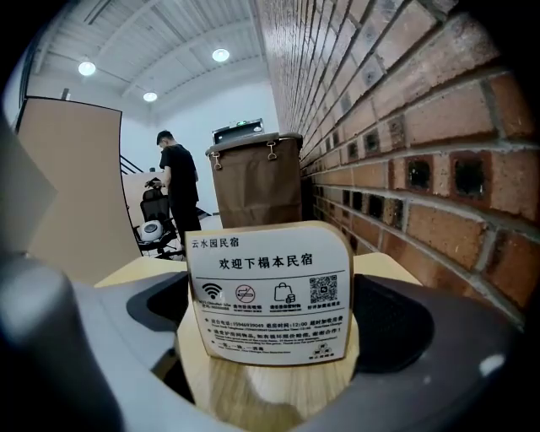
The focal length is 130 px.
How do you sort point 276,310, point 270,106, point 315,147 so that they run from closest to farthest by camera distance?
point 276,310
point 315,147
point 270,106

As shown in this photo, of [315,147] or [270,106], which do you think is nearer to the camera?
[315,147]

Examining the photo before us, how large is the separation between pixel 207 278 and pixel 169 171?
1.431m

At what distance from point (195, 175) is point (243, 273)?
1664mm

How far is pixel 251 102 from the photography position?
3.574m

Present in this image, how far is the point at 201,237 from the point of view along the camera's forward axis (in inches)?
3.17

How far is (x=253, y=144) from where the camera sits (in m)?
0.443

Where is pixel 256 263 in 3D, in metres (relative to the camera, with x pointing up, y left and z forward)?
(-0.031, 0.007, 0.074)

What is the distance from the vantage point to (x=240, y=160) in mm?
467

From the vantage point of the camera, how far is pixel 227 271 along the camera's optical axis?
0.075 m

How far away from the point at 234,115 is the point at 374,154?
504.9cm

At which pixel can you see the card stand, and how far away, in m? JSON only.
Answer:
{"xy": [268, 292], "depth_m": 0.071}

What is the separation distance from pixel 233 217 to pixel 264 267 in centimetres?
48.2

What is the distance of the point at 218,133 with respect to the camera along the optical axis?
13.073 ft

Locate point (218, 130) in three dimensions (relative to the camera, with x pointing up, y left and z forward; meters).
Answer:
(2.962, 1.783, 3.932)

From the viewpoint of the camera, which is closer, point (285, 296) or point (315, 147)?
point (285, 296)

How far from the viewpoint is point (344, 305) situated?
6.3 centimetres

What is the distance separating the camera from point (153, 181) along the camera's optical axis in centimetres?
130.1
